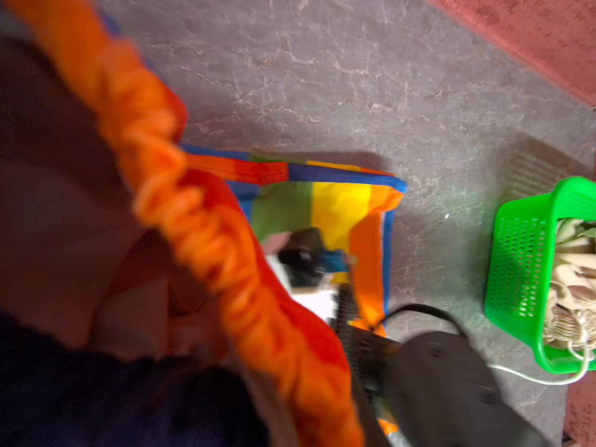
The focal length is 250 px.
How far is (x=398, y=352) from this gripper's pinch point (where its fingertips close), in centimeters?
6.9

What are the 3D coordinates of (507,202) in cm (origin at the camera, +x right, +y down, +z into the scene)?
(35.6, -3.3, 40.9)

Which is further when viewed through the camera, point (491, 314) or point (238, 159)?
point (491, 314)

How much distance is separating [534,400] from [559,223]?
13.38 inches

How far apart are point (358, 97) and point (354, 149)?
0.063 meters

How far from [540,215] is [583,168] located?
1.154ft

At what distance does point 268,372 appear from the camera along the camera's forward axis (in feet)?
0.252

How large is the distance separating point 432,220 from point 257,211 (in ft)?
0.875

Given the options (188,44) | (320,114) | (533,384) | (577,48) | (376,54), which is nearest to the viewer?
(188,44)

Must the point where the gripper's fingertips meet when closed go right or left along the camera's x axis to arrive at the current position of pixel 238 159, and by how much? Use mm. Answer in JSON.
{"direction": "left", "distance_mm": 64}

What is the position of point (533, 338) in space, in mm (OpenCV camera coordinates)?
(323, 147, 330)

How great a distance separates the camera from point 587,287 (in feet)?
1.212

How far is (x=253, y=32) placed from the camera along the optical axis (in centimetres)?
27.0

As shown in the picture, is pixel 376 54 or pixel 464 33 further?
pixel 464 33

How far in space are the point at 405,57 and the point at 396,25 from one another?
0.040 metres

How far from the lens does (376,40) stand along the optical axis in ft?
1.068

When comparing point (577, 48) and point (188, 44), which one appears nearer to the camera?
point (188, 44)

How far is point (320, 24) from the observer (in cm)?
29.7

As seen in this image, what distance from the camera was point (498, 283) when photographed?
0.395 m

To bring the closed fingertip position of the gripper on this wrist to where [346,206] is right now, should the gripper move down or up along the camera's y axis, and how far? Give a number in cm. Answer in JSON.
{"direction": "up", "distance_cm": 6.9}

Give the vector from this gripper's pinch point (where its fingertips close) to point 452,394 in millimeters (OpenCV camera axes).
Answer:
(73, 29, 28)

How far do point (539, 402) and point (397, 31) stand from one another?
0.715 m

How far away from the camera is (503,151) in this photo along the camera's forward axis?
1.400ft

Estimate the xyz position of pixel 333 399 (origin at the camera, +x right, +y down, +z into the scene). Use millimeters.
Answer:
(10, 47, 71)

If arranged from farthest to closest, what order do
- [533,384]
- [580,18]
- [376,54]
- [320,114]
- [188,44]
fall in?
[533,384] > [580,18] > [376,54] > [320,114] > [188,44]

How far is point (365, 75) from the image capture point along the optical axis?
0.321 metres

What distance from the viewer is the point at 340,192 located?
29.8 cm
